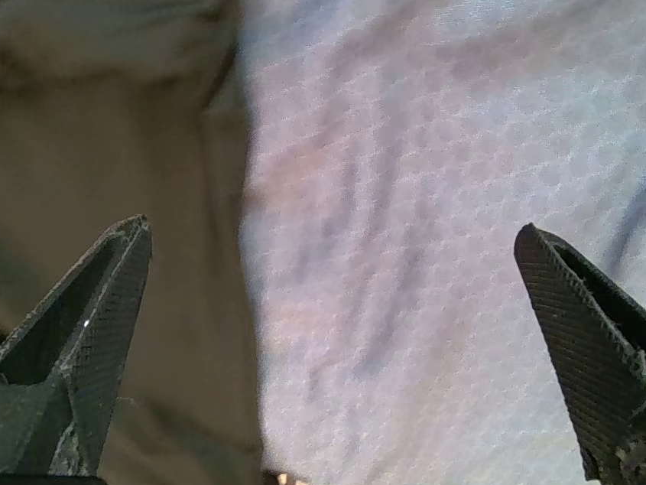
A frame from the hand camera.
Distance of the spot at pixel <371, 245> from the lens? Report lengths in centimeters.

roughly 17.9 cm

What's the camera depth reading for the spot at pixel <360, 484>? Report lengths in centimeters.

roughly 25.4 cm

I need to know: is the spot at pixel <290, 369> over 28 cm from the camera?

no

More than 43 cm between the camera and the spot at pixel <501, 426>?

no

So how far away from us is the spot at pixel <209, 428> in this picture? Report lengths in centimeters.

roughly 24.1 cm

Where along the depth axis is the spot at pixel <288, 333>, counting from the camera? Report lengths in centimeters.

roughly 20.5 cm

Taking depth into account, what's the distance between the spot at pixel <501, 426> and the spot at pixel <288, 333>? Report lengths in centimeters.

roughly 9.5 cm

